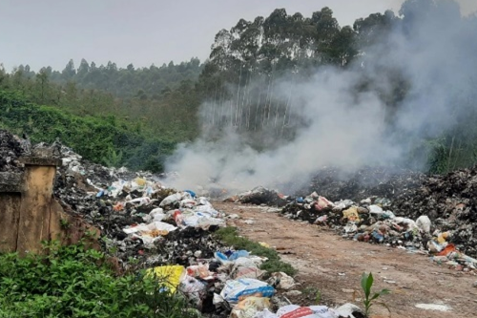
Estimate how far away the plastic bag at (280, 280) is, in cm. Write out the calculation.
Edge pixels: (270, 274), (294, 287)
Physical size ≈ 31.8 cm
Size in the image = √((294 - 270)² + (287 - 274)²) = 27 px
Focal length ≈ 450 px
Distance from the camera = focal length · physical size / size in the image = 450 · 31.8 / 27 = 530.0 cm
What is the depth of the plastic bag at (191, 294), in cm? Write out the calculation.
Edge pixels: (179, 285), (205, 297)
Physical size ≈ 28.1 cm
Size in the image = √((205 - 179)² + (297 - 285)²) = 29 px
Distance from the camera = focal length · physical size / size in the image = 450 · 28.1 / 29 = 436.0 cm
